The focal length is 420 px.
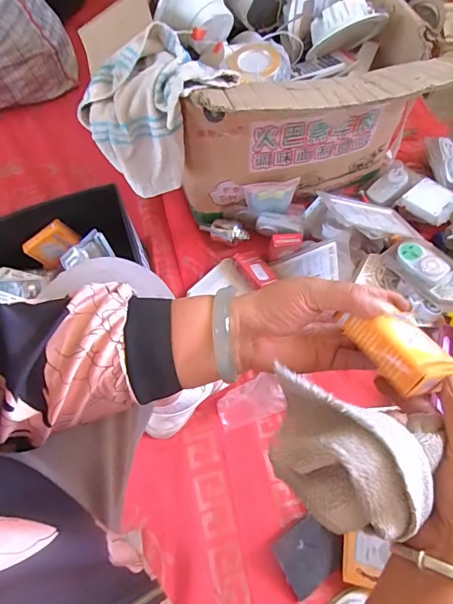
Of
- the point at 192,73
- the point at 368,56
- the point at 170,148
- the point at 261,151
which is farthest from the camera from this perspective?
the point at 368,56

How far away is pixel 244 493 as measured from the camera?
75.1 cm

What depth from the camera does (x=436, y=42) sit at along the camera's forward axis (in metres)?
0.705

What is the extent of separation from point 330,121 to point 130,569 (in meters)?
0.718

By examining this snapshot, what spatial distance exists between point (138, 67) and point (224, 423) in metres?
0.625

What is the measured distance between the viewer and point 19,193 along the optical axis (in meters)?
1.105

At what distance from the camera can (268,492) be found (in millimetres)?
751

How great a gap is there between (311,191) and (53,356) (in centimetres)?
75.2

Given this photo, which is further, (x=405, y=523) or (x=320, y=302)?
(x=320, y=302)

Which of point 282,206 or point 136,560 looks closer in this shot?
point 136,560

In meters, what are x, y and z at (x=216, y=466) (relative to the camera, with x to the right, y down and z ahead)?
(-0.014, 0.292, 0.768)

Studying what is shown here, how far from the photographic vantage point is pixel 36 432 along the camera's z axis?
32.6cm

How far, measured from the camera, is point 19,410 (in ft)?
1.001

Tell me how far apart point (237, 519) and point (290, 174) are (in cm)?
65.0

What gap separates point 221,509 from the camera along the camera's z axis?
2.434 feet

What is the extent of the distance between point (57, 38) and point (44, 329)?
3.700 ft

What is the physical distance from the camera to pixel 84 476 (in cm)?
40.0

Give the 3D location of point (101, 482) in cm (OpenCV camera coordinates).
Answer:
(-11.2, 16.5, 40.4)

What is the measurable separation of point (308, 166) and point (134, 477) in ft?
2.195

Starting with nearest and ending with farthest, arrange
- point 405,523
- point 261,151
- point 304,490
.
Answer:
point 405,523 → point 304,490 → point 261,151

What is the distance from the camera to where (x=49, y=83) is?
1139 millimetres

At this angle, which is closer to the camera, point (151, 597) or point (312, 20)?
point (151, 597)

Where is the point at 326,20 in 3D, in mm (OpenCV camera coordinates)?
(195, -542, 779)
